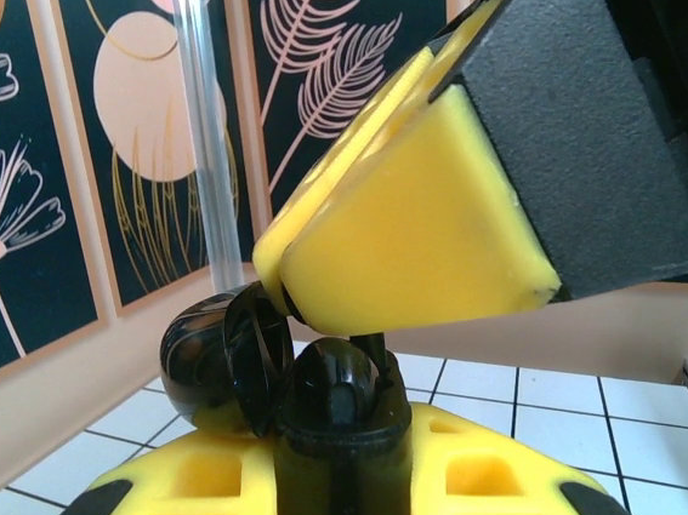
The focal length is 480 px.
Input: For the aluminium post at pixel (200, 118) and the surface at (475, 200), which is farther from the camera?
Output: aluminium post at pixel (200, 118)
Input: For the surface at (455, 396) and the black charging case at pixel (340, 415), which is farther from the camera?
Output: surface at (455, 396)
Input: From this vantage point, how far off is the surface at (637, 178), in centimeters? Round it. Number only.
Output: 7
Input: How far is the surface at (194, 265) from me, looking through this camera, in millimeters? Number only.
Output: 833
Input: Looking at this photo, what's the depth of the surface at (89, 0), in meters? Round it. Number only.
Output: 0.61
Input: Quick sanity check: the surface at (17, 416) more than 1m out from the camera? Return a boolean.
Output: false
